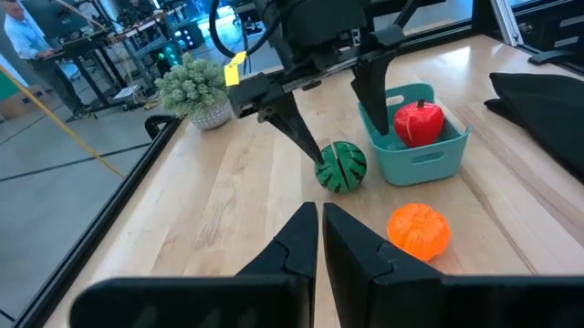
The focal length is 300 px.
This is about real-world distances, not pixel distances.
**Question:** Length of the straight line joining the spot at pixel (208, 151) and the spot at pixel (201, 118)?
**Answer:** 0.08 m

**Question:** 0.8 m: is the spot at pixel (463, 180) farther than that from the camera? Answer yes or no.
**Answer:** No

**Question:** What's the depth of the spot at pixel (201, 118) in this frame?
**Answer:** 0.59 m

